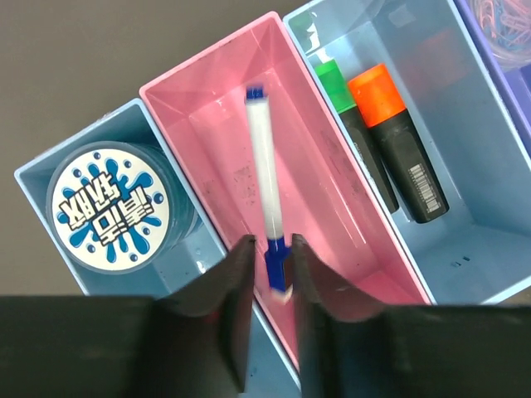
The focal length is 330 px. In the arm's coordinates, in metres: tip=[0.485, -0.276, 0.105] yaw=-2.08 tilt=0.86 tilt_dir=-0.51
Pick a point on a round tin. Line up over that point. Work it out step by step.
Round tin: pixel (109, 207)
Where the gripper would land: (273, 226)
Gap right in the picture ≈ -0.077 m
Gap up in the picture ≈ 0.015 m
Picture right, in the arm's axes = (cos(yaw), sin(yaw)) = (cos(-2.08), sin(-2.08)) = (-0.487, -0.873)
Picture up, in the arm's axes = (-sin(yaw), cos(yaw)) = (0.873, -0.487)
Move = gap right * picture right + gap up * picture up = -0.077 * (-0.487, -0.873) + 0.015 * (0.873, -0.487) = (0.051, 0.060) m
Goal = tip + move = (0.485, -0.276) + (0.051, 0.060) = (0.536, -0.216) m
Length of the move = sqrt(0.051^2 + 0.060^2) = 0.079 m
Lined up before the move (within 0.02 m)? 0.079 >= 0.02, so no
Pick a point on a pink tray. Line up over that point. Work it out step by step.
Pink tray: pixel (207, 91)
Where the gripper would land: (273, 226)
Gap right in the picture ≈ -0.039 m
Gap up in the picture ≈ 0.085 m
Picture right, in the arm's axes = (cos(yaw), sin(yaw)) = (cos(-2.08), sin(-2.08)) = (-0.487, -0.873)
Picture up, in the arm's axes = (-sin(yaw), cos(yaw)) = (0.873, -0.487)
Move = gap right * picture right + gap up * picture up = -0.039 * (-0.487, -0.873) + 0.085 * (0.873, -0.487) = (0.093, -0.007) m
Goal = tip + move = (0.485, -0.276) + (0.093, -0.007) = (0.578, -0.283) m
Length of the move = sqrt(0.093^2 + (-0.007)^2) = 0.093 m
Lined up before the move (within 0.02 m)? 0.093 >= 0.02, so no
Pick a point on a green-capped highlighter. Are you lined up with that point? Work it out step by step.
Green-capped highlighter: pixel (336, 91)
Where the gripper would land: (273, 226)
Gap right in the picture ≈ 0.040 m
Gap up in the picture ≈ 0.086 m
Picture right, in the arm's axes = (cos(yaw), sin(yaw)) = (cos(-2.08), sin(-2.08)) = (-0.487, -0.873)
Picture up, in the arm's axes = (-sin(yaw), cos(yaw)) = (0.873, -0.487)
Move = gap right * picture right + gap up * picture up = 0.040 * (-0.487, -0.873) + 0.086 * (0.873, -0.487) = (0.056, -0.077) m
Goal = tip + move = (0.485, -0.276) + (0.056, -0.077) = (0.541, -0.353) m
Length of the move = sqrt(0.056^2 + (-0.077)^2) = 0.095 m
Lined up (within 0.02 m)? 0.095 >= 0.02, so no
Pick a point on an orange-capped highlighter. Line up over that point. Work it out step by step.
Orange-capped highlighter: pixel (398, 145)
Where the gripper would land: (273, 226)
Gap right in the picture ≈ 0.080 m
Gap up in the picture ≈ 0.053 m
Picture right, in the arm's axes = (cos(yaw), sin(yaw)) = (cos(-2.08), sin(-2.08)) = (-0.487, -0.873)
Picture up, in the arm's axes = (-sin(yaw), cos(yaw)) = (0.873, -0.487)
Move = gap right * picture right + gap up * picture up = 0.080 * (-0.487, -0.873) + 0.053 * (0.873, -0.487) = (0.007, -0.096) m
Goal = tip + move = (0.485, -0.276) + (0.007, -0.096) = (0.492, -0.372) m
Length of the move = sqrt(0.007^2 + (-0.096)^2) = 0.096 m
Lined up before the move (within 0.02 m)? 0.096 >= 0.02, so no
